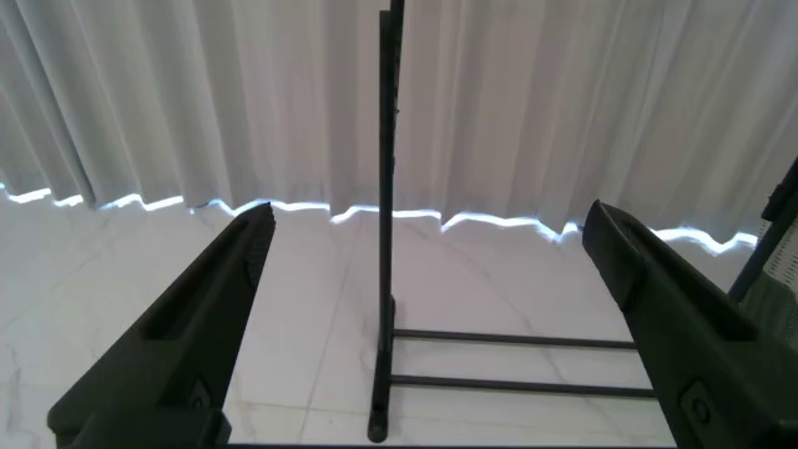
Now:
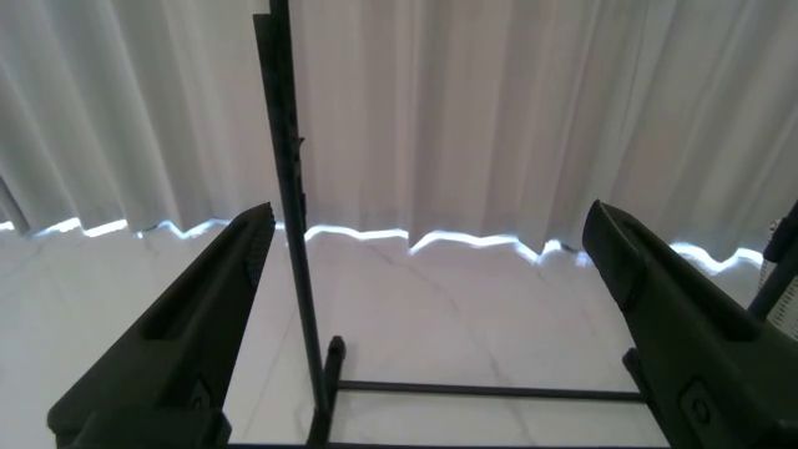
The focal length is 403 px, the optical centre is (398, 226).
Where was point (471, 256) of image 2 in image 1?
[497, 234]
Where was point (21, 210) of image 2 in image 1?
[91, 184]
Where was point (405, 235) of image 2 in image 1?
[438, 214]
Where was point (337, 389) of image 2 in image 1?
[393, 336]
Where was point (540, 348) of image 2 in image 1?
[564, 309]
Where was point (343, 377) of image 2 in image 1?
[397, 327]
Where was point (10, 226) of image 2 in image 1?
[80, 199]
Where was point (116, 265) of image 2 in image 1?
[178, 235]
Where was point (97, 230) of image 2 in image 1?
[155, 204]
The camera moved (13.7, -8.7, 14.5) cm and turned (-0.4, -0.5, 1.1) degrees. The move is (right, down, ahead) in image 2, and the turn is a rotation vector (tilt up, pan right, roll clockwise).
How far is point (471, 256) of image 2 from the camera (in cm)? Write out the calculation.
Same point in image 1: (497, 234)
Lens distortion: small
Without the rotation = (497, 234) rotated by (0.4, 0.5, -1.1) degrees = (501, 229)
Shift in x = 501 - 471 = 30 px
Pixels from centre = 501 - 398 = 103 px
Depth = (focal length · move right - pixels from centre · move ahead) / shift = (403 · 13.7 - 103 · 14.5) / 30 = (5521.1 - 1493.5) / 30 = 4027.6 / 30 = 134.3 cm
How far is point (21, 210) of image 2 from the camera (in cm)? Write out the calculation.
Same point in image 1: (91, 184)
Lens distortion: too large to triangulate
Estimated depth ≈ 134.9 cm
